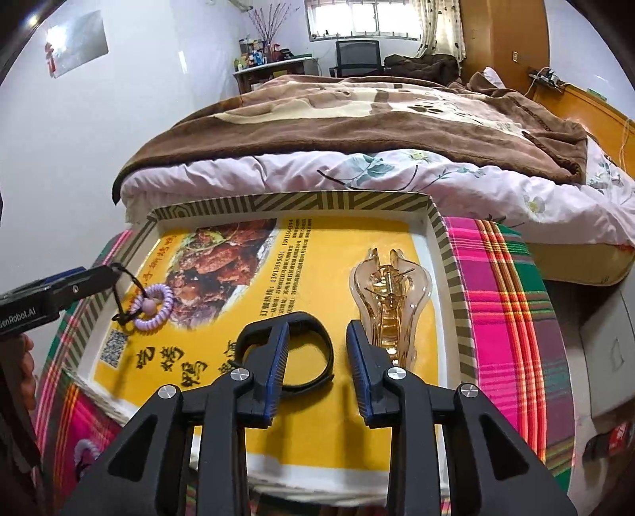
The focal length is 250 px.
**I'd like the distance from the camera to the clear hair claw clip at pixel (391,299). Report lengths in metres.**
0.129

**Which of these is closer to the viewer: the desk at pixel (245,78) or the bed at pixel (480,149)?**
bed

